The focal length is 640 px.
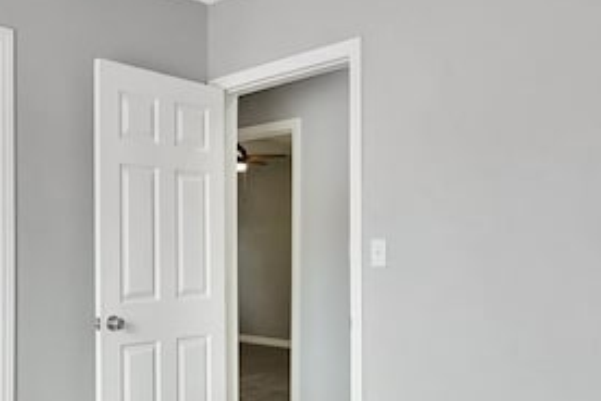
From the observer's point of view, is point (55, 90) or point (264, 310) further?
point (264, 310)

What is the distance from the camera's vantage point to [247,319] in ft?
29.5

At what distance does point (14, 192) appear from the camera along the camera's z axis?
2.52 m

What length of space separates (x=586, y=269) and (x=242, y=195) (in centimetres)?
713

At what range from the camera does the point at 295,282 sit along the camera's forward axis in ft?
15.2

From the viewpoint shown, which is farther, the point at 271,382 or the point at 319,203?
the point at 271,382

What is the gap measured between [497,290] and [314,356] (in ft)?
7.05

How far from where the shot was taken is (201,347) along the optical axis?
124 inches

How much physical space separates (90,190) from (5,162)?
44 cm

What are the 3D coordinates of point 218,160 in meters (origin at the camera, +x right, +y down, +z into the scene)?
(-0.44, -0.20, 3.33)

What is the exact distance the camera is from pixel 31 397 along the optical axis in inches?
99.0

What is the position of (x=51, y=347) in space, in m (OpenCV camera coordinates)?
(-1.10, 0.65, 2.62)

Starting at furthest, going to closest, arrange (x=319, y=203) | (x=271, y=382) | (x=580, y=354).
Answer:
(x=271, y=382), (x=319, y=203), (x=580, y=354)

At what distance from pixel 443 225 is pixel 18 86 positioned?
1847 mm

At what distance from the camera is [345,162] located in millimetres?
4467

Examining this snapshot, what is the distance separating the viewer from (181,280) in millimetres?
3074

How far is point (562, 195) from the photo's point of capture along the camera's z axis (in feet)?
8.02

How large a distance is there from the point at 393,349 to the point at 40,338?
152 centimetres

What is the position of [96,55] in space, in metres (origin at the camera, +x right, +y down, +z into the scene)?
(-0.96, -0.68, 2.94)

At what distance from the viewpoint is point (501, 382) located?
2.50m

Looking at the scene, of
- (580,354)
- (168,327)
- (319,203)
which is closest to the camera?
(580,354)

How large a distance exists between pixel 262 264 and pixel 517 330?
6.64 meters

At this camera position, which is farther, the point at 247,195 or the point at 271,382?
the point at 247,195
